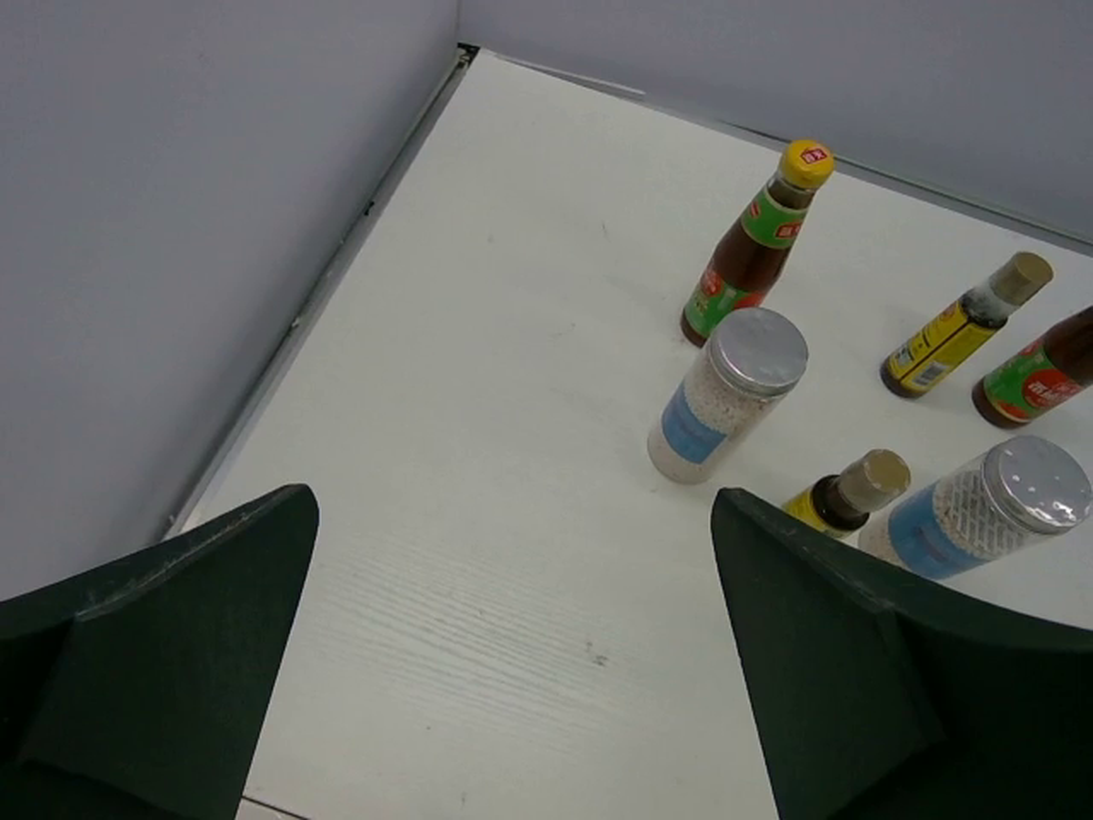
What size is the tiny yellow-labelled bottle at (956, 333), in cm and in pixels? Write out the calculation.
True size ≈ 14.8 cm
Endpoints: (890, 388), (1044, 260)
Size in the image = √((1044 − 890)² + (388 − 260)²) = 200 px
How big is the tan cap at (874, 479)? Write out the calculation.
True size ≈ 3.6 cm
Endpoints: (846, 500), (902, 460)
Size in the image = √((902 − 846)² + (500 − 460)²) = 69 px
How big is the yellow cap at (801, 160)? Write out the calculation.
True size ≈ 3.1 cm
Endpoints: (784, 152), (829, 175)
Size in the image = √((829 − 784)² + (175 − 152)²) = 51 px
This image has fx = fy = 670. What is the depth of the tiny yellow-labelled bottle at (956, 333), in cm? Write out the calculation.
Depth = focal length × true size / size in the image = 670 × 14.8 / 200 = 49.6 cm
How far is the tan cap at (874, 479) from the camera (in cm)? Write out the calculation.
Depth = focal length × true size / size in the image = 670 × 3.6 / 69 = 35.0 cm
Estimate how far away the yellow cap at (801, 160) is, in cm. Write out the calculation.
Depth = focal length × true size / size in the image = 670 × 3.1 / 51 = 40.7 cm
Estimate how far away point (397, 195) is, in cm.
59.9
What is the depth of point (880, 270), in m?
0.637
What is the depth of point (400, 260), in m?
0.565
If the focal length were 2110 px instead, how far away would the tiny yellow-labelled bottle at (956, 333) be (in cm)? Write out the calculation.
Depth = focal length × true size / size in the image = 2110 × 14.8 / 200 = 156.1 cm
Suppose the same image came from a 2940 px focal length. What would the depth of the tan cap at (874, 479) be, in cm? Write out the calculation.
Depth = focal length × true size / size in the image = 2940 × 3.6 / 69 = 153.4 cm
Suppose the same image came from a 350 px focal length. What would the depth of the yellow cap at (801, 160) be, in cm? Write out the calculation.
Depth = focal length × true size / size in the image = 350 × 3.1 / 51 = 21.3 cm
